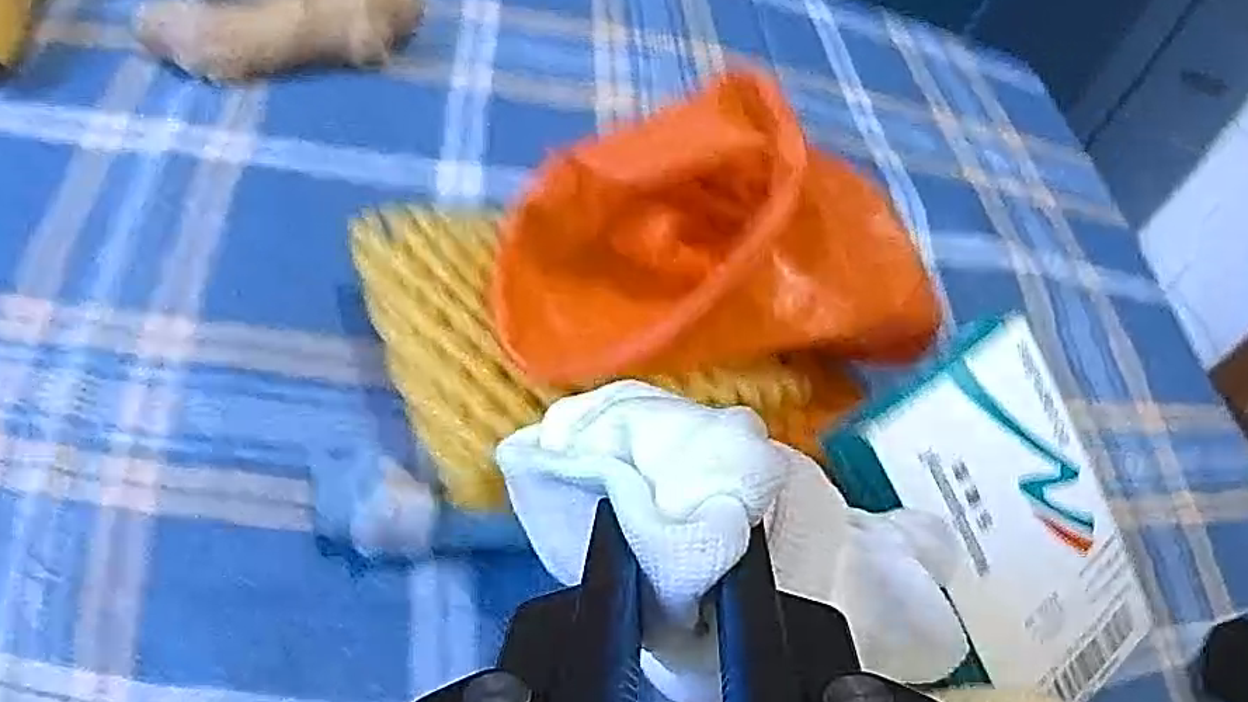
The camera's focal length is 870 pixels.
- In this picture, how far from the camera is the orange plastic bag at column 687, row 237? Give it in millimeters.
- About 167 millimeters.
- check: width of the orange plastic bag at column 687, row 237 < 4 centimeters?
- No.
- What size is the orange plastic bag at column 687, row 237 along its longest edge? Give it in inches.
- It measures roughly 3.3 inches.
